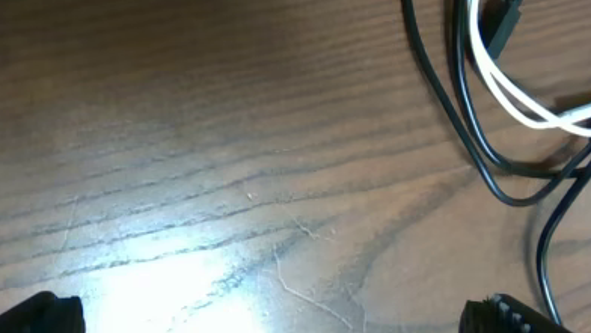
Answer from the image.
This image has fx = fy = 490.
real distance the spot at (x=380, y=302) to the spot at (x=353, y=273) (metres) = 0.020
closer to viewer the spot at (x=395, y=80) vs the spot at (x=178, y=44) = spot at (x=178, y=44)
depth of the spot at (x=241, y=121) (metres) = 0.180
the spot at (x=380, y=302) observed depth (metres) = 0.214
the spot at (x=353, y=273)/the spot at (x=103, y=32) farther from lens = spot at (x=353, y=273)
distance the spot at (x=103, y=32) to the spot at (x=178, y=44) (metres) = 0.025
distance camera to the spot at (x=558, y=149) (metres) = 0.231
